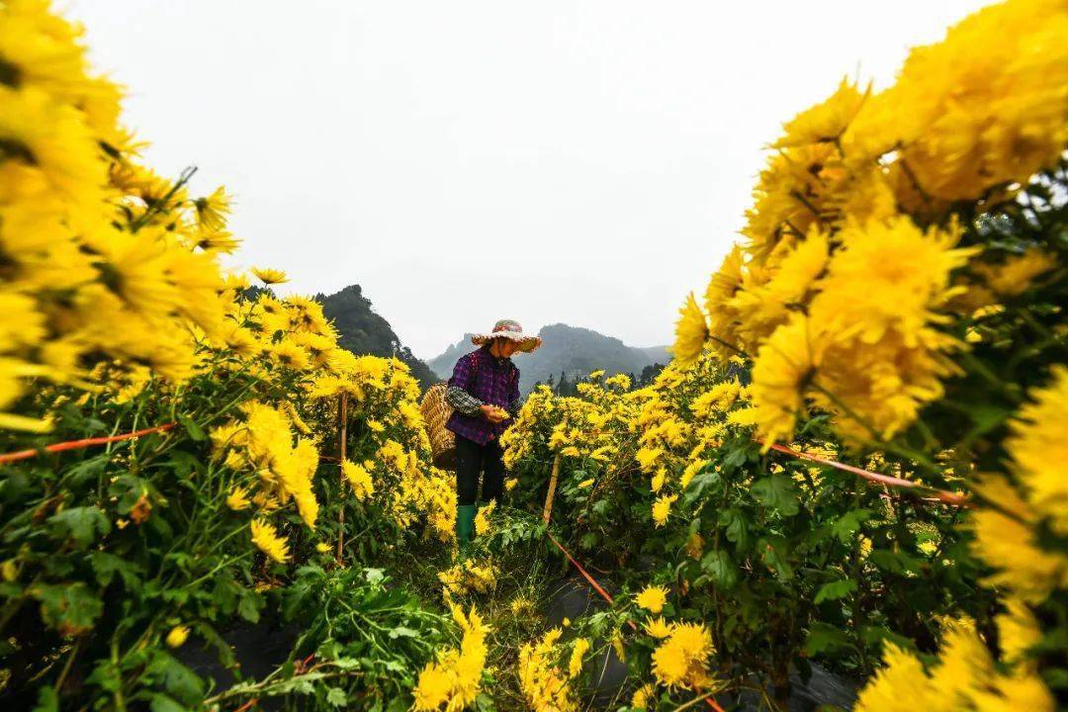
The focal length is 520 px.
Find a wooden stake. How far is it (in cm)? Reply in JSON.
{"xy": [342, 474], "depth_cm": 259.9}
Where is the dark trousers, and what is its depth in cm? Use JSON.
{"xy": [477, 466], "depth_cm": 340.7}
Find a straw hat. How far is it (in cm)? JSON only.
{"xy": [510, 334], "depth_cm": 356.5}
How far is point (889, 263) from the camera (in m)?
0.90
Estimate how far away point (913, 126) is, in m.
0.93
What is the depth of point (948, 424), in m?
0.93
